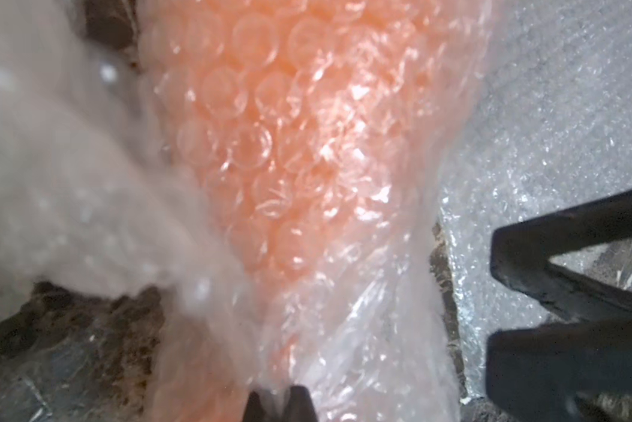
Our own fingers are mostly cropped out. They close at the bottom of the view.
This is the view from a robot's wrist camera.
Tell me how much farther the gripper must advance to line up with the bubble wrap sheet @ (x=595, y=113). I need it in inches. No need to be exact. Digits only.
8
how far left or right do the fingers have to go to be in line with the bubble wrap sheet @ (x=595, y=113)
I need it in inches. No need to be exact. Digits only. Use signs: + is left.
-9
